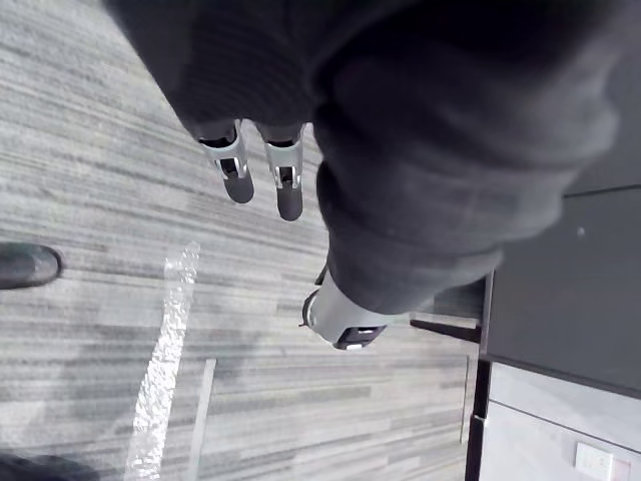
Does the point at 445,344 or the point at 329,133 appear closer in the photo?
the point at 329,133

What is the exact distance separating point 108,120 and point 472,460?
1439 millimetres

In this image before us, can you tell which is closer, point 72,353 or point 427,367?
point 72,353

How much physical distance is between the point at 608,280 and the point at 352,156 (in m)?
0.700

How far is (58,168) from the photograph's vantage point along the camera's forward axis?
447 mm

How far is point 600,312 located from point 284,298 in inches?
23.80

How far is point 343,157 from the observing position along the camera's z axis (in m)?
0.065

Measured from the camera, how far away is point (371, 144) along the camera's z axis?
0.194 feet

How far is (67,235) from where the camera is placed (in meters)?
0.458

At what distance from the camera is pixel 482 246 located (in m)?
0.080

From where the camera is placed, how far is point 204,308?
0.574 m

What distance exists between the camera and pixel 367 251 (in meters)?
0.080

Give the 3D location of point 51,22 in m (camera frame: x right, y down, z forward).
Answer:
(-0.417, -0.343, 0.435)

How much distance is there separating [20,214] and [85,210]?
76 mm

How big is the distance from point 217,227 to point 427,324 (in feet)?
2.099

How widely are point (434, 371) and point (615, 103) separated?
32.40 inches

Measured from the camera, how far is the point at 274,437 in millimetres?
658

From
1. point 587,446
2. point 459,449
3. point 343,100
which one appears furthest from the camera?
point 459,449

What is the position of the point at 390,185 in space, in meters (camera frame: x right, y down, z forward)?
(0.012, -0.014, 0.063)

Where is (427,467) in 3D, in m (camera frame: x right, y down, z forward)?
(0.309, 0.688, 0.972)

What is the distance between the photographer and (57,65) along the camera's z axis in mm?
443

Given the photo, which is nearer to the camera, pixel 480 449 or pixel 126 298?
pixel 126 298

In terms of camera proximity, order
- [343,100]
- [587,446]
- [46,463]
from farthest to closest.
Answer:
[587,446]
[46,463]
[343,100]
